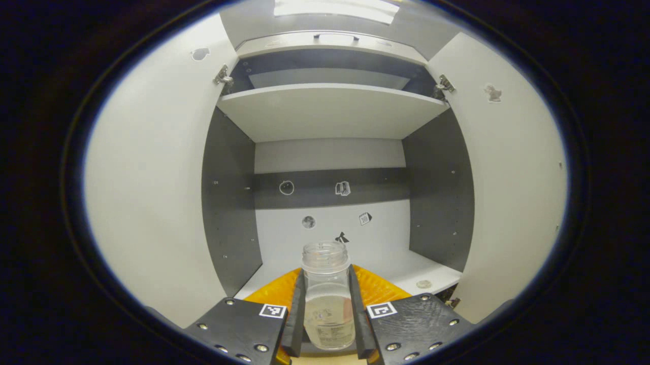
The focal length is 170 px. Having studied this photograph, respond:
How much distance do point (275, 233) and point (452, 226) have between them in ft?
1.620

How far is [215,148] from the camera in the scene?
0.260m

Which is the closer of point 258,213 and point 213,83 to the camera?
point 213,83

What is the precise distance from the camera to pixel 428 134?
0.370 metres

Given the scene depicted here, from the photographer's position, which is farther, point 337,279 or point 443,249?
point 443,249

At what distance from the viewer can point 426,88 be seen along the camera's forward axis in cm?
30.4

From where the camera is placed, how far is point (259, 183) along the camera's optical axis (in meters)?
0.478

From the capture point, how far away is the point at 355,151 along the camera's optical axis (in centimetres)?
51.1

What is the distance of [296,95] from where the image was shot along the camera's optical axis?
268mm

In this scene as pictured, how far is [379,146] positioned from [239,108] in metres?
0.442

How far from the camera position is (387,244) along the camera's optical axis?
1.594ft

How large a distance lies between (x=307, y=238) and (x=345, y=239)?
11.7cm

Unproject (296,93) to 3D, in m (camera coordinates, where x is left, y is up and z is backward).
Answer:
(0.053, 0.200, -0.261)

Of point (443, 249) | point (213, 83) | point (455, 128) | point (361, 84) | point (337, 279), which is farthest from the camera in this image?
point (361, 84)

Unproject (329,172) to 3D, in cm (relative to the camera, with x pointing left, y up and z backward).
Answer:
(-1.6, 4.4, -49.7)

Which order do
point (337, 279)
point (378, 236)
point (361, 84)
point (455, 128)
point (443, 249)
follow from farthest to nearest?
point (378, 236) → point (361, 84) → point (443, 249) → point (455, 128) → point (337, 279)

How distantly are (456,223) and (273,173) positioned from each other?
53.0cm

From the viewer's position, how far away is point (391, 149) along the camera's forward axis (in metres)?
0.522

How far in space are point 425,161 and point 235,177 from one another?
51.5 centimetres

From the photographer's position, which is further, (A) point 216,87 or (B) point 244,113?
(B) point 244,113

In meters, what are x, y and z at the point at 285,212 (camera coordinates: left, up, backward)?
(0.119, -0.093, -0.475)

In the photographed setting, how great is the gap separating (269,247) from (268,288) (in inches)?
15.92

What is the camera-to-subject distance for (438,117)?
0.313 m
